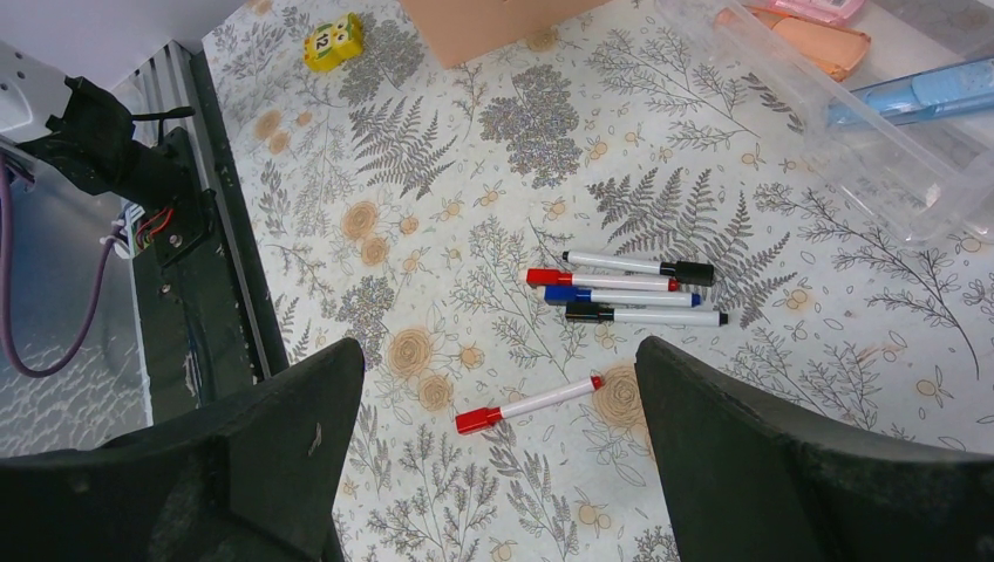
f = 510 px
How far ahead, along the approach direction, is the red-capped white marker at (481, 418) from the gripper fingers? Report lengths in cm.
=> Approx. 7.5cm.
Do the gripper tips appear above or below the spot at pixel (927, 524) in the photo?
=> In the photo, the gripper tips are above the spot at pixel (927, 524).
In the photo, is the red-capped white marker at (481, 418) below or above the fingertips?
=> The red-capped white marker at (481, 418) appears below the fingertips in the photo.
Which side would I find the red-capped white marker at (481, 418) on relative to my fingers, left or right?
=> Left for the red-capped white marker at (481, 418).
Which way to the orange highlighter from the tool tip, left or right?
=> Right, I think.
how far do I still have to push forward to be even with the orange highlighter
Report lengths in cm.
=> The orange highlighter is 19.0cm ahead.
